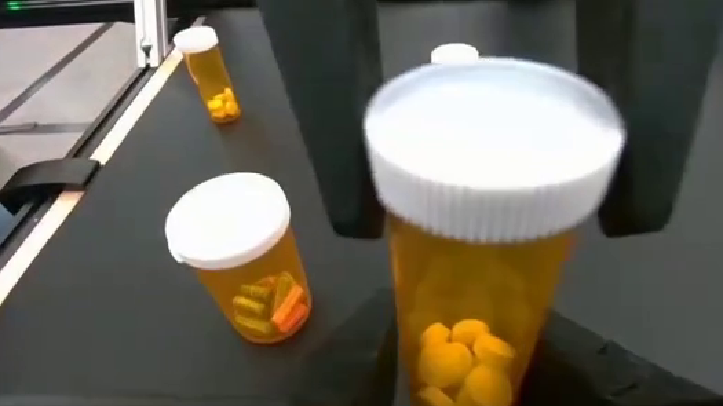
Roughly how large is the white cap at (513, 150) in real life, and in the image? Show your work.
Actual size ≈ 2.6 cm
Opposite edges: (368, 150), (621, 150)
Apparent size = 621 - 368 = 253 px
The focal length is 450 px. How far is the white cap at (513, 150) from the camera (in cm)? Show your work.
Depth = focal length * actual size / apparent size = 450 * 2.6 / 253 = 4.6 cm
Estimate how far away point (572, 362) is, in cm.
6.6
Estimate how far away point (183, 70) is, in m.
0.382
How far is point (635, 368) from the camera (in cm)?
6.4
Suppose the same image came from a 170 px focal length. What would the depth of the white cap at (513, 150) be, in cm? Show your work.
Depth = focal length * actual size / apparent size = 170 * 2.6 / 253 = 1.7 cm
